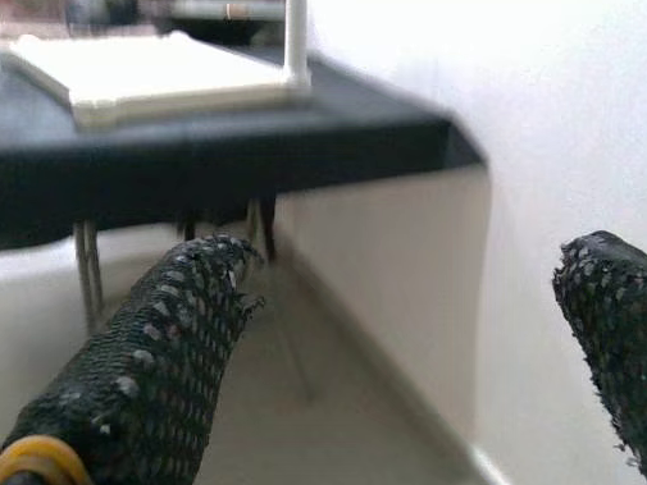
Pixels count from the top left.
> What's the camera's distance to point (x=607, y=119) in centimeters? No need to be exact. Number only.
59
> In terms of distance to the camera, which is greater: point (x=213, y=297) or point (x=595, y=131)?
point (x=595, y=131)
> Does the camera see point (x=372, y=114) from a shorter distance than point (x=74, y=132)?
no
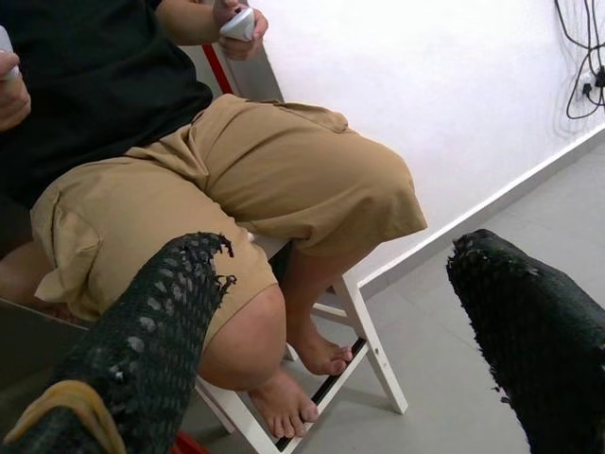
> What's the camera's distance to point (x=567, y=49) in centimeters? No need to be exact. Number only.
134
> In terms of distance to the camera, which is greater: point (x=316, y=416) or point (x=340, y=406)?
point (x=340, y=406)
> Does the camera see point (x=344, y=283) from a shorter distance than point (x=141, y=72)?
no
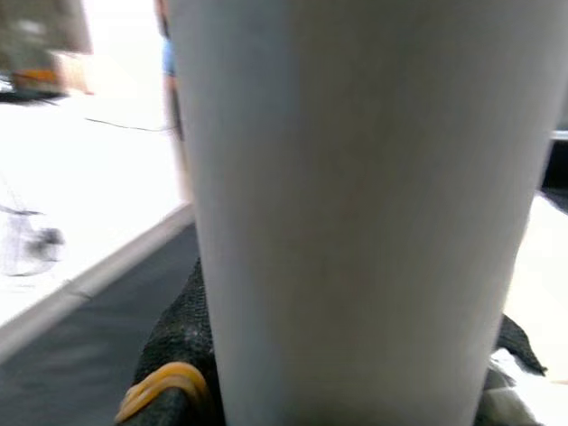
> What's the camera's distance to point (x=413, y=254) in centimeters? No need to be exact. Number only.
5
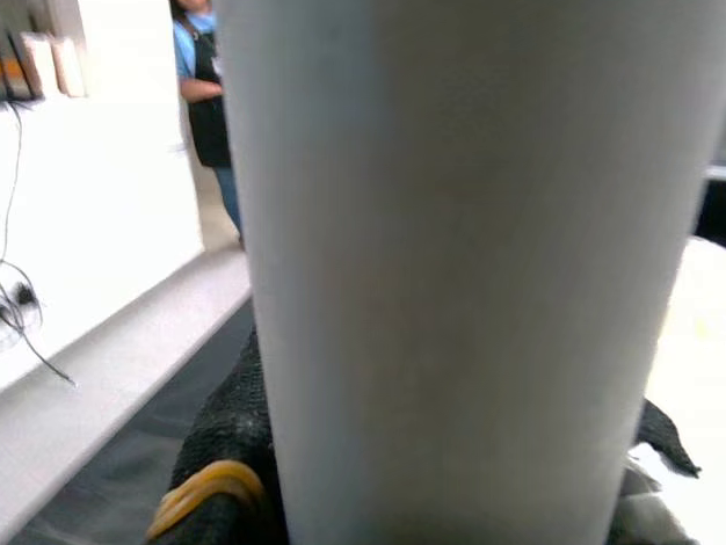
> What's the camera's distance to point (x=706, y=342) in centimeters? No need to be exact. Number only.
30
